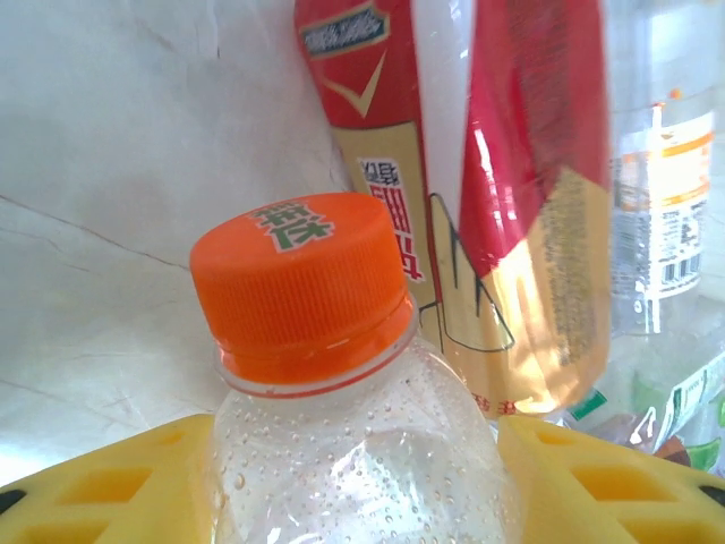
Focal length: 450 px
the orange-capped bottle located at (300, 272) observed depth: 67 millimeters.
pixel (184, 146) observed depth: 112 millimeters.
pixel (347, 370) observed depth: 73 millimeters.
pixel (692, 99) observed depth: 181 millimeters.
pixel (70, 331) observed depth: 103 millimeters.
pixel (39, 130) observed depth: 93 millimeters.
